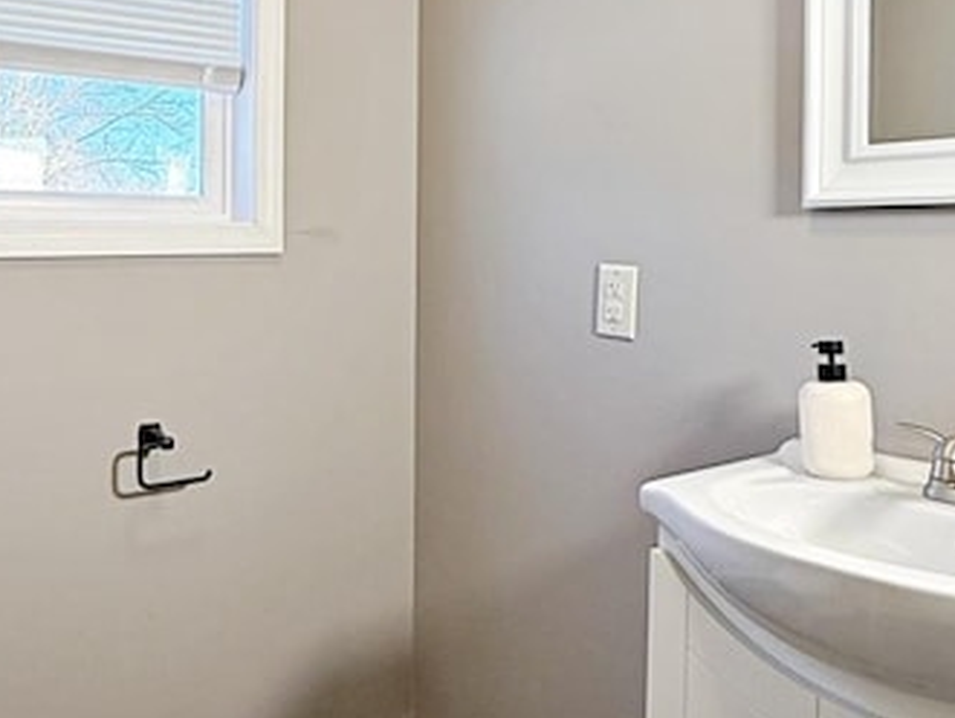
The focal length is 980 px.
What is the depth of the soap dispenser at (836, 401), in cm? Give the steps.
Opposite edges: (836, 338), (836, 482)
Real span ≈ 18.5 cm
Apparent span = 482 - 338 = 144 px
Distance from the camera = focal length · real span / apparent span = 980 · 18.5 / 144 = 125.9 cm
